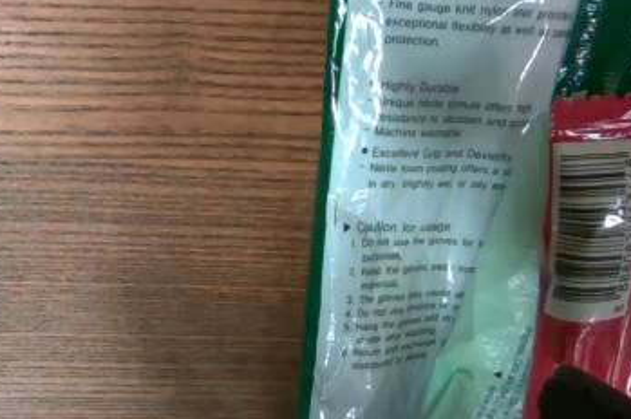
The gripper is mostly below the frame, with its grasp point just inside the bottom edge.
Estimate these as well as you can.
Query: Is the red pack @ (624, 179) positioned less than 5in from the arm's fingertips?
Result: yes
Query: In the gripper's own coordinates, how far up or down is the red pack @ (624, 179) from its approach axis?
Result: 1.2in up
